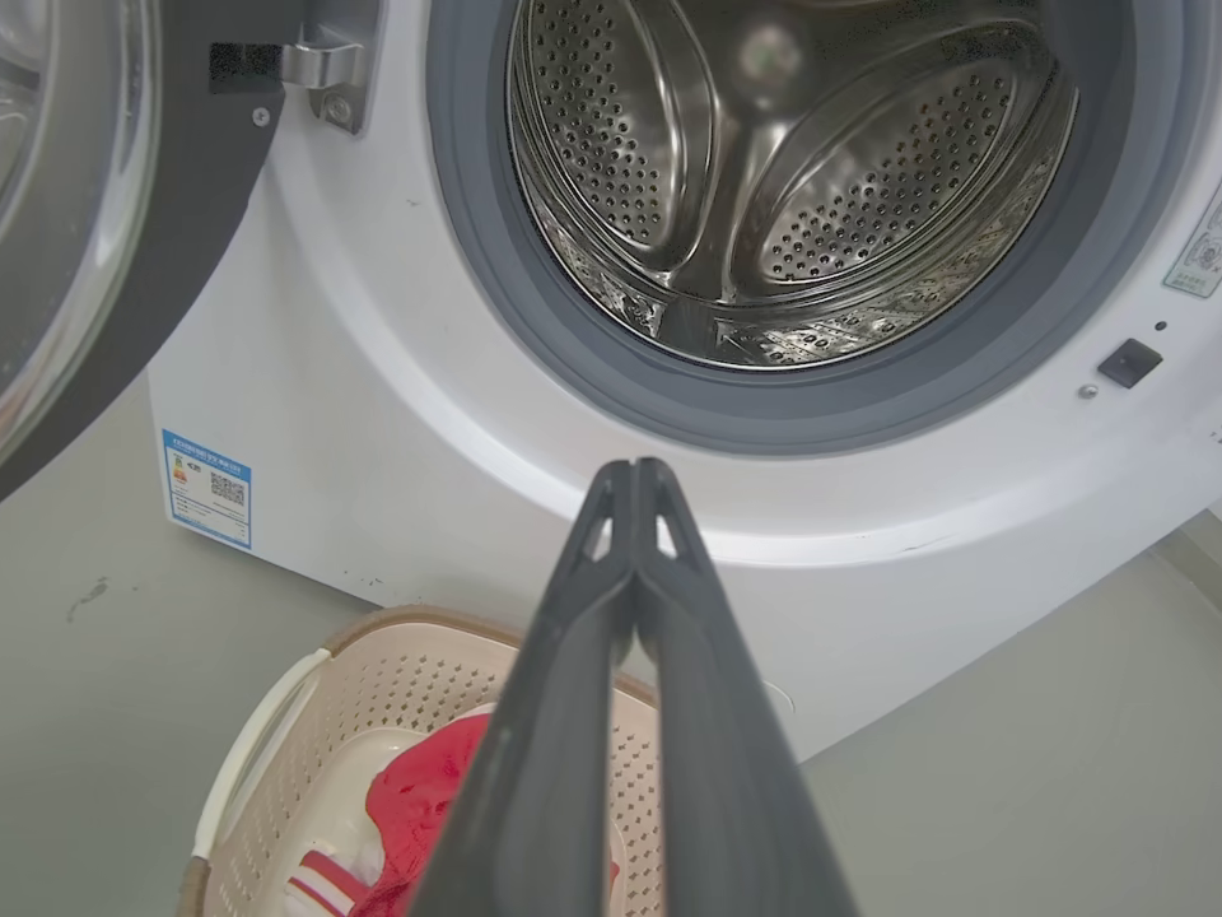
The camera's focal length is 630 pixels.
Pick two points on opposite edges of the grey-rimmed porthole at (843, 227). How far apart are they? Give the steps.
Actual size: about 33.8 cm
Edges: (455, 227), (1150, 227)
Size in the image = 1150 - 455 = 695 px
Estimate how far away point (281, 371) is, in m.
0.39
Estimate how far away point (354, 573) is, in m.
0.52
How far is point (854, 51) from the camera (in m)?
0.58
